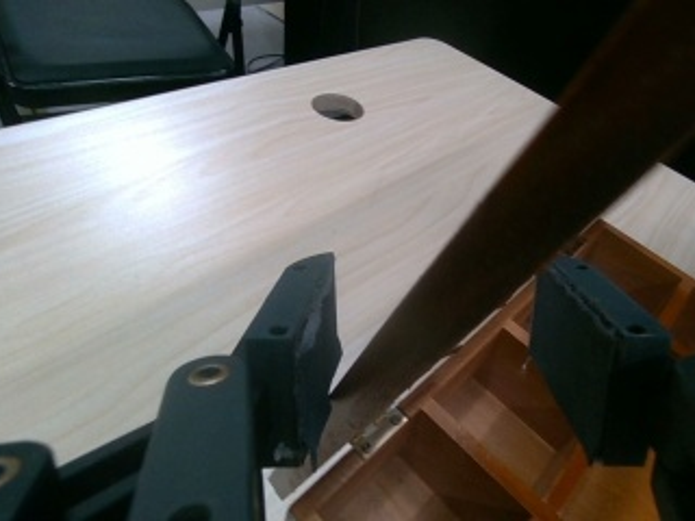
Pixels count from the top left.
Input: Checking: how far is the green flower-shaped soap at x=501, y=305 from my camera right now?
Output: No green flower-shaped soap visible
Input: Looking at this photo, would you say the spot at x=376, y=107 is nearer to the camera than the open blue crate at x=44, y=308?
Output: No open blue crate visible
Input: Locate the table with one point.
Output: x=150, y=183
